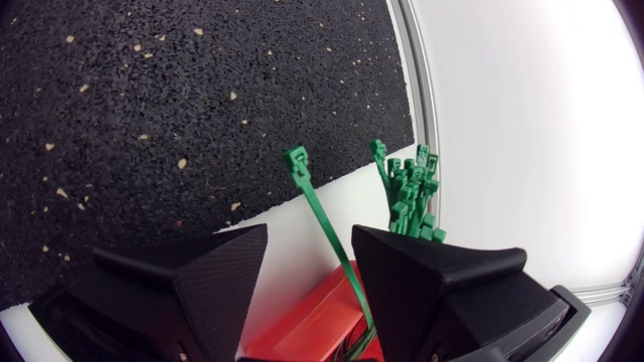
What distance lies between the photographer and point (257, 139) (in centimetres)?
12.9

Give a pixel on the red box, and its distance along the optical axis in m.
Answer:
[313, 321], 0.108 m

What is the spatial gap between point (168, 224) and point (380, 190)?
9.46 inches

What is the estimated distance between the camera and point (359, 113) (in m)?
0.214

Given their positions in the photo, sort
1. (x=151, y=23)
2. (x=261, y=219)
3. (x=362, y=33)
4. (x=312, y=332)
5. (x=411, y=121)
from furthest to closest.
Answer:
(x=411, y=121), (x=362, y=33), (x=261, y=219), (x=312, y=332), (x=151, y=23)

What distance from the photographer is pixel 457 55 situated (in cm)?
34.8

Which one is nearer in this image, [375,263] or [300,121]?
[375,263]

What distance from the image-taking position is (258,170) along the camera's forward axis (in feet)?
0.429

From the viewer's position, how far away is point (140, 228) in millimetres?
80

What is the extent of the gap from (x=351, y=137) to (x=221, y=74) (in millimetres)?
128

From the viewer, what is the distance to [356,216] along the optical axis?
0.232 m

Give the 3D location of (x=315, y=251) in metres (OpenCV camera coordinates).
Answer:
(0.002, 0.070, 0.185)

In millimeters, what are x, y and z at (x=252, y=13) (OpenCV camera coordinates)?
(-39, -101, 119)

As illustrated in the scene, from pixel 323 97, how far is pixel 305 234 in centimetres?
10.9

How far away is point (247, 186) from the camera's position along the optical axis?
125 millimetres

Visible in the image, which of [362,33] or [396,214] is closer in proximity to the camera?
[396,214]

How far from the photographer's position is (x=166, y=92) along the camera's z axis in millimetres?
88

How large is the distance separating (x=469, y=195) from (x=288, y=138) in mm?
435
